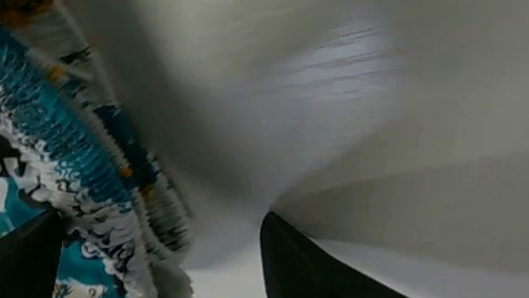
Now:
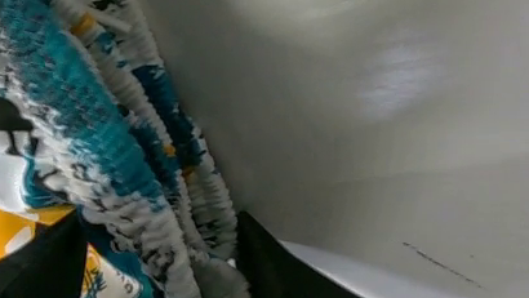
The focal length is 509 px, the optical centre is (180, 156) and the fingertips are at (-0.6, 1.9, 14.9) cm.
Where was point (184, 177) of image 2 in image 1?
[142, 193]
